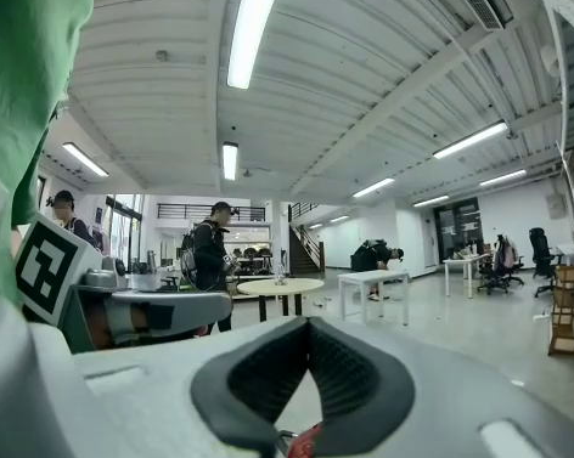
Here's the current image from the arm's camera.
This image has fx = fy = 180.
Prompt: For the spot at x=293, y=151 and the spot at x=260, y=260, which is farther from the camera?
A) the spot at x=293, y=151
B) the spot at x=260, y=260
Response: B) the spot at x=260, y=260

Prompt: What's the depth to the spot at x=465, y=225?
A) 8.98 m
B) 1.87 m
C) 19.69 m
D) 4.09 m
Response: D) 4.09 m

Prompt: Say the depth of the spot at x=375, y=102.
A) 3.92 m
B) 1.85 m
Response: B) 1.85 m

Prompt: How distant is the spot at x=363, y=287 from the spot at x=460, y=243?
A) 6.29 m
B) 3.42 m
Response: B) 3.42 m

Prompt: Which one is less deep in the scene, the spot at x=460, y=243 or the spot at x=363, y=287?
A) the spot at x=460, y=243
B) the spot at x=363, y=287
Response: B) the spot at x=363, y=287

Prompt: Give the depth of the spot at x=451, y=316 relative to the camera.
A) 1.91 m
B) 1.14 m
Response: A) 1.91 m

